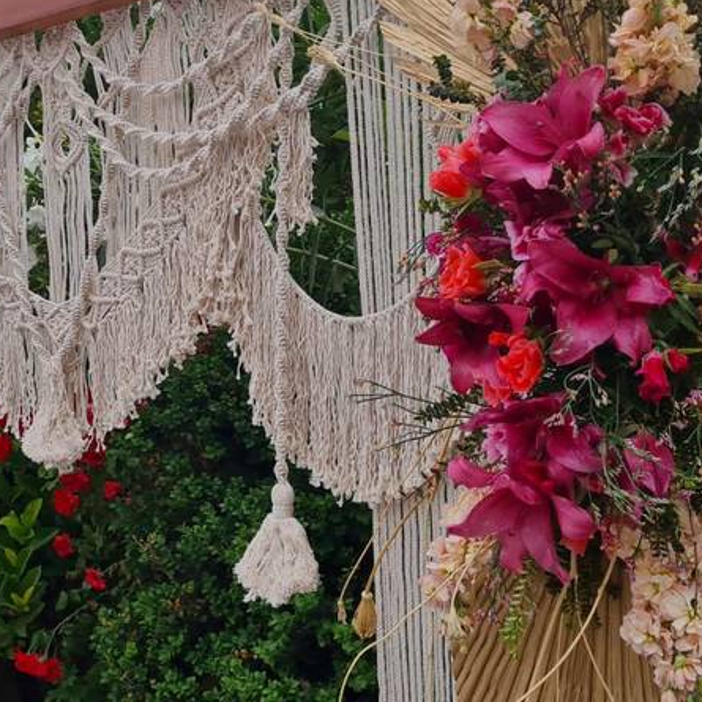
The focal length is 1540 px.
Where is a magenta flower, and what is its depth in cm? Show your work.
Position in the image: (530, 483)
Edges: (519, 570), (533, 398)
Apparent size = √((533 − 519)² + (570 − 398)²) = 173 px
Actual size ≈ 17.3 cm
Distance from the camera = focal length × actual size ÷ apparent size = 1540 × 17.3 ÷ 173 = 154.0 cm
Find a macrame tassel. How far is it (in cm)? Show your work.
Position in the image: (278, 552)
Edges: (273, 606), (281, 458)
Apparent size = √((281 − 273)² + (606 − 458)²) = 148 px
Actual size ≈ 19.1 cm
Distance from the camera = focal length × actual size ÷ apparent size = 1540 × 19.1 ÷ 148 = 198.7 cm
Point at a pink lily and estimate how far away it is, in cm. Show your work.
Position in the image: (592, 298)
Edges: (522, 264), (649, 327)
Apparent size = √((649 − 522)² + (327 − 264)²) = 142 px
Actual size ≈ 14.0 cm
Distance from the camera = focal length × actual size ÷ apparent size = 1540 × 14.0 ÷ 142 = 151.8 cm
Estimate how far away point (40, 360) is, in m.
2.37
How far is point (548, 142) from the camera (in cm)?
155.9
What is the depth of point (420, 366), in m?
1.92
